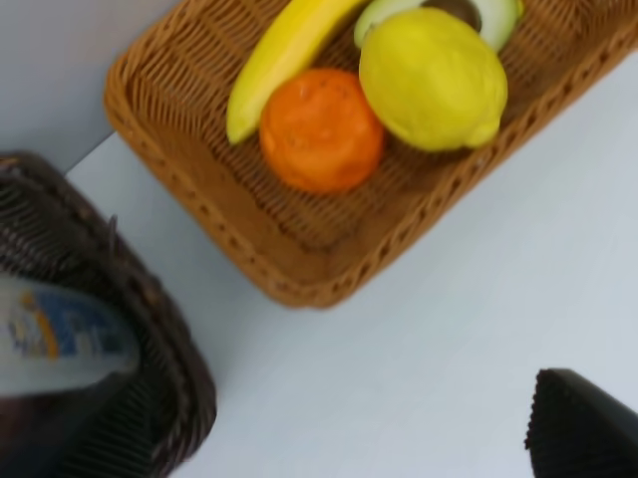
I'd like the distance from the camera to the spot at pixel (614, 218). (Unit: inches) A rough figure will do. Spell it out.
Fourteen inches.

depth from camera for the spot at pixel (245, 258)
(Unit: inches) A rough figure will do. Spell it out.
Twelve inches.

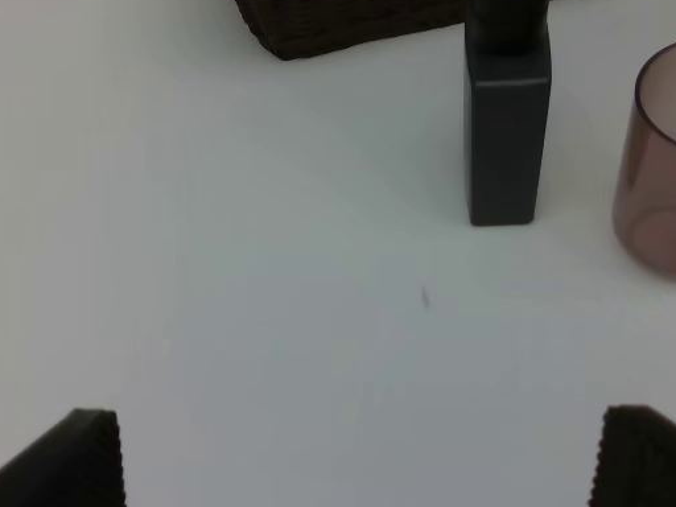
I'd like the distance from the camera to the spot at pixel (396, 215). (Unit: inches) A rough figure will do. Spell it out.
Seventeen inches.

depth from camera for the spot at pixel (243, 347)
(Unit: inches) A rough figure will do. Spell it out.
Sixteen inches.

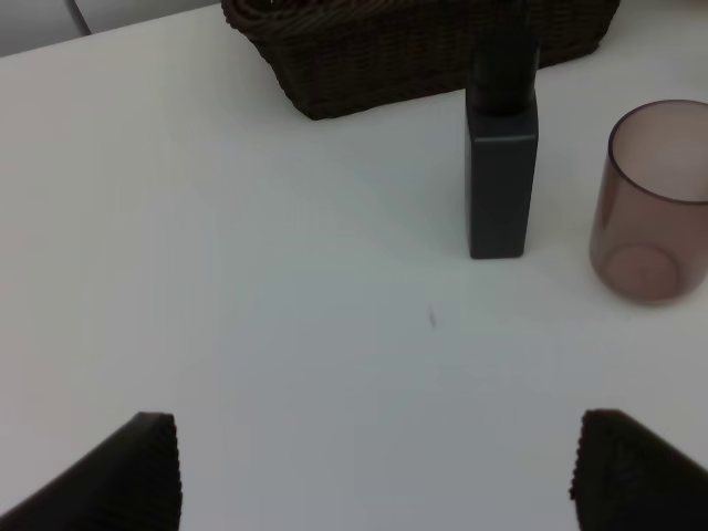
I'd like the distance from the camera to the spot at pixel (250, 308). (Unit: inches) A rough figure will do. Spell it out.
Seventeen inches.

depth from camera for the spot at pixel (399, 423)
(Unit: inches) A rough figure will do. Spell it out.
Fifteen inches.

